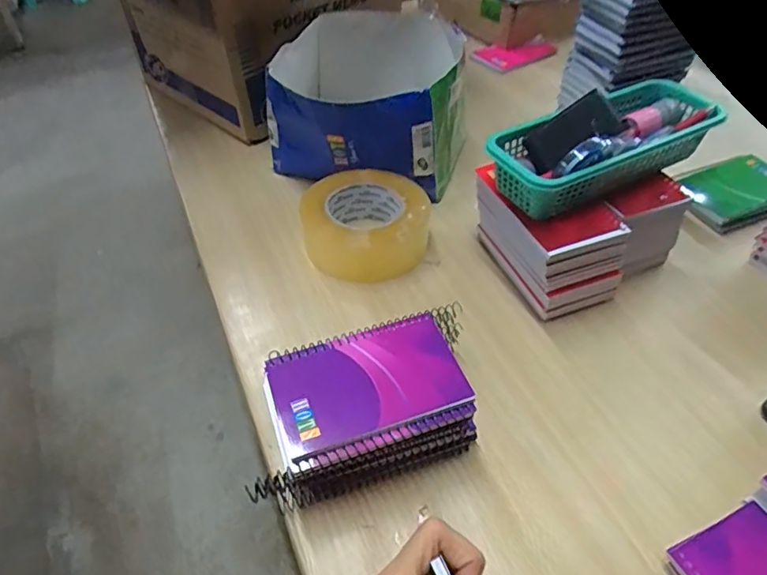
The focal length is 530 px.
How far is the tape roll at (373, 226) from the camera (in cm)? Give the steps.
Opposite edges: (300, 219), (430, 219)
Real size ~ 13.8 cm
Size in pixels = 430 - 300 = 130 px
Distance = focal length * real size / size in pixels = 530 * 13.8 / 130 = 56.3 cm
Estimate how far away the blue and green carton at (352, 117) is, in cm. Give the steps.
Opposite edges: (266, 106), (464, 106)
Real size ~ 24.7 cm
Size in pixels = 464 - 266 = 198 px
Distance = focal length * real size / size in pixels = 530 * 24.7 / 198 = 66.1 cm
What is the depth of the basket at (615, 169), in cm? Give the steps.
Opposite edges: (496, 186), (721, 106)
Real size ~ 21.9 cm
Size in pixels = sqrt((721 - 496)**2 + (186 - 106)**2) = 239 px
Distance = focal length * real size / size in pixels = 530 * 21.9 / 239 = 48.6 cm
